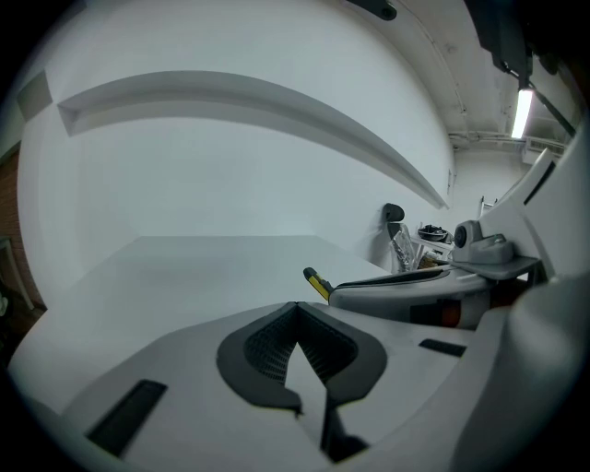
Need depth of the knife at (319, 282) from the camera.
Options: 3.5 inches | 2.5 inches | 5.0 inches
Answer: 5.0 inches
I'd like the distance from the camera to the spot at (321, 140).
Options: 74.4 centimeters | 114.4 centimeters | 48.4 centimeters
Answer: 74.4 centimeters
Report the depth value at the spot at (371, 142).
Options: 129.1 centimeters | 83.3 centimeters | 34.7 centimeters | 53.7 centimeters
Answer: 83.3 centimeters
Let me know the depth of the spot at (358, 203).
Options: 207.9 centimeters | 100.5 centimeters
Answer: 100.5 centimeters
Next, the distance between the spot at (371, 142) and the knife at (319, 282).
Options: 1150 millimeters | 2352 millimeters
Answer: 1150 millimeters
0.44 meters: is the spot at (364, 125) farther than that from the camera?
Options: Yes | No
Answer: Yes
